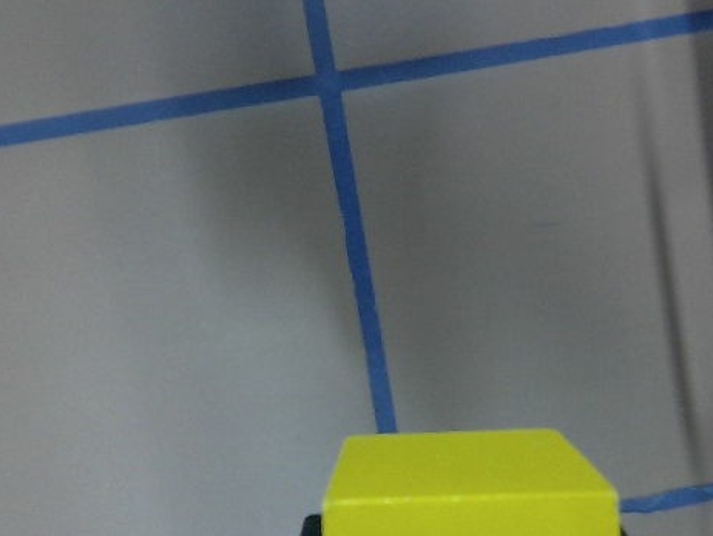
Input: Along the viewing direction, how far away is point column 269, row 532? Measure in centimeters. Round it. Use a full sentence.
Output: The distance from the camera to point column 269, row 532 is 36 cm.
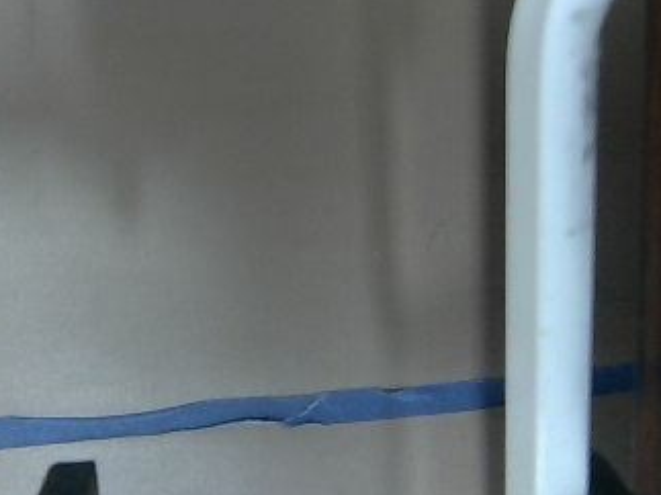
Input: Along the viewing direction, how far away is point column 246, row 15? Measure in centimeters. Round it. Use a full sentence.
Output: The distance from the camera to point column 246, row 15 is 25 cm.
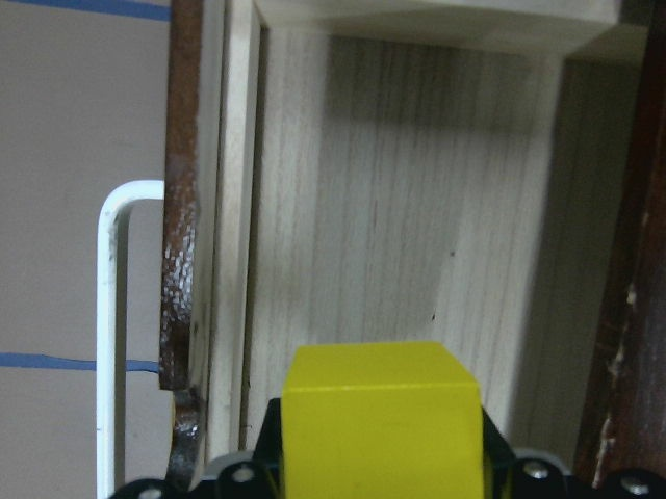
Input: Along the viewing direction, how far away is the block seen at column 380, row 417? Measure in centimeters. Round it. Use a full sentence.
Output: The distance from the camera to the block seen at column 380, row 417 is 12 cm.
